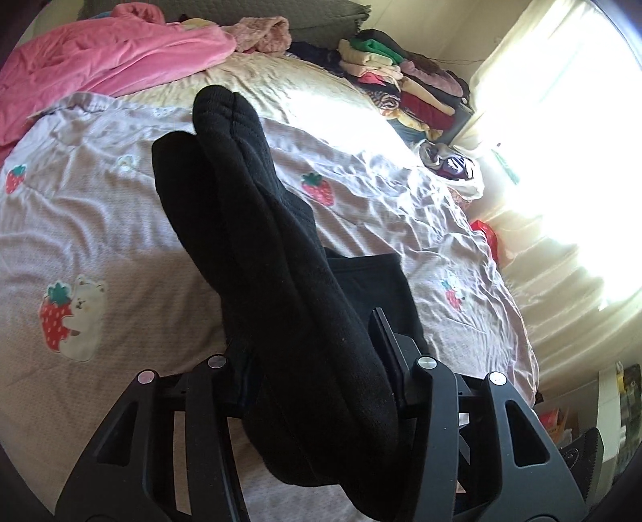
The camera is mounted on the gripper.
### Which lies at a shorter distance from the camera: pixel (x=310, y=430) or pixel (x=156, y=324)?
pixel (x=310, y=430)

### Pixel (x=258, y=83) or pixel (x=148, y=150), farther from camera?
pixel (x=258, y=83)

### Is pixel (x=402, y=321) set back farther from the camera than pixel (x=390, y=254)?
nope

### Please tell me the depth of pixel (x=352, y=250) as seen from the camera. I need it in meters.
about 0.351 metres

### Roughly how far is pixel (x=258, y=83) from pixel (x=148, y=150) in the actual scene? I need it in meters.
about 0.578 metres

